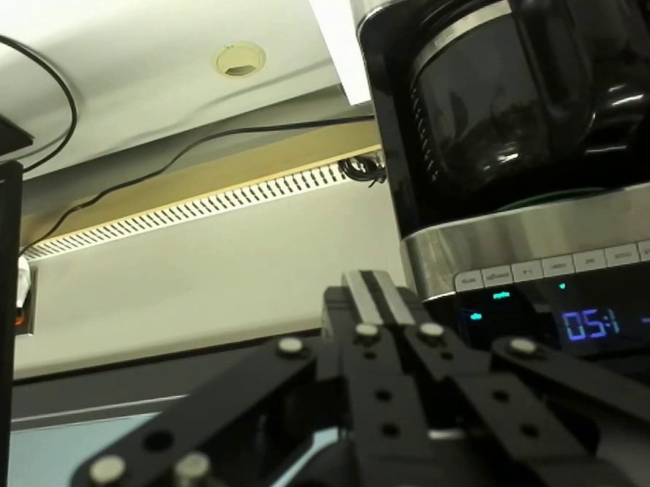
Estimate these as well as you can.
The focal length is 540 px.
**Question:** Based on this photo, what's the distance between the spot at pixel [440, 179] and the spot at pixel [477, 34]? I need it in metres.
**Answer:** Around 0.107m.

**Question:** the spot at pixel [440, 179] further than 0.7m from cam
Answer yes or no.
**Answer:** No.

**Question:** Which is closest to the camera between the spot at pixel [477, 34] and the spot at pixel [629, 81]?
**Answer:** The spot at pixel [629, 81].

